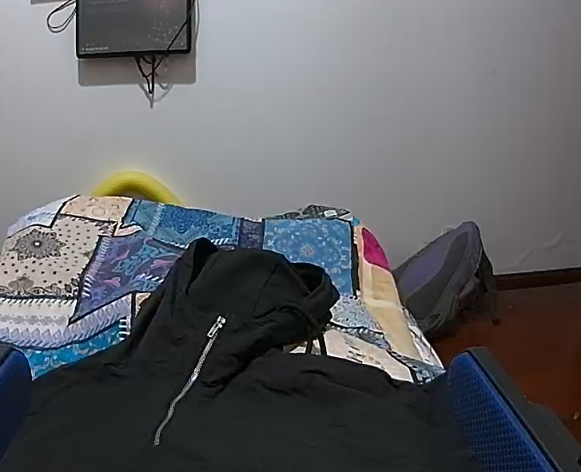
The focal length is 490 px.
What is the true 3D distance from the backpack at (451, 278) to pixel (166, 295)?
Approximately 1.27 metres.
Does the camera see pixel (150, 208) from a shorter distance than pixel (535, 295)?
Yes.
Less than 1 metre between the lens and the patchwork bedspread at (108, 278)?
Yes.
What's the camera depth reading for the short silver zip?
Approximately 0.50 metres.
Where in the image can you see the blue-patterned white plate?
Not in view.
